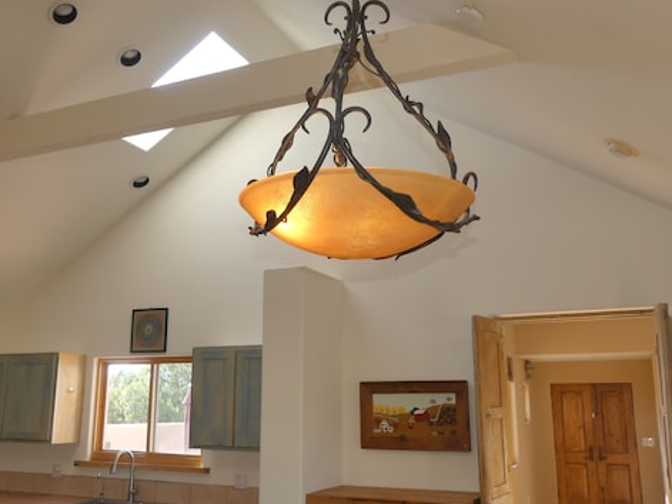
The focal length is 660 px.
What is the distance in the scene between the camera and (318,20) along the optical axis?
409 cm

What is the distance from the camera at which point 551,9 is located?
2360 millimetres

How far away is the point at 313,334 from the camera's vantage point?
14.8 ft

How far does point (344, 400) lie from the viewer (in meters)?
4.89

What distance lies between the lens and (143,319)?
5.74 metres

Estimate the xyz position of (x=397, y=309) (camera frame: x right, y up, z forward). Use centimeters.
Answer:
(44, -41, 486)

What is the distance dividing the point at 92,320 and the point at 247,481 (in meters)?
2.12

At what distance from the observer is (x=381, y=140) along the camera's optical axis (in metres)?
5.23

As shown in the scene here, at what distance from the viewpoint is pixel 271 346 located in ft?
14.5

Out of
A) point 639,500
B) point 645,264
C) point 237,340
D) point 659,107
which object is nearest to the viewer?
point 659,107

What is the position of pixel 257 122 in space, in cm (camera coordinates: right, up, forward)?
(-69, 113, 577)

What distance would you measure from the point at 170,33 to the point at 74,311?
285cm

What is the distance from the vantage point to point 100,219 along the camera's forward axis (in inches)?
234

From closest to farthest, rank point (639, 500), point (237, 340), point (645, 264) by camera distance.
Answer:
point (645, 264)
point (237, 340)
point (639, 500)

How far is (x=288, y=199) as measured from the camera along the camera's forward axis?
180cm

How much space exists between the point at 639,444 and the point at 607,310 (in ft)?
20.2

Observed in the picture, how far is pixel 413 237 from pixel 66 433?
15.6 feet

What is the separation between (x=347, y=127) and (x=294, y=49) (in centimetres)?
78

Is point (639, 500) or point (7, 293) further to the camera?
point (639, 500)

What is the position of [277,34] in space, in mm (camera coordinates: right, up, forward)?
(-458, 1691, 5153)

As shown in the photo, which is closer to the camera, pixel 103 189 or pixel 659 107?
pixel 659 107

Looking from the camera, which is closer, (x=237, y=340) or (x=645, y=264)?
(x=645, y=264)

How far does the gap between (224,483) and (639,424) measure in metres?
6.81
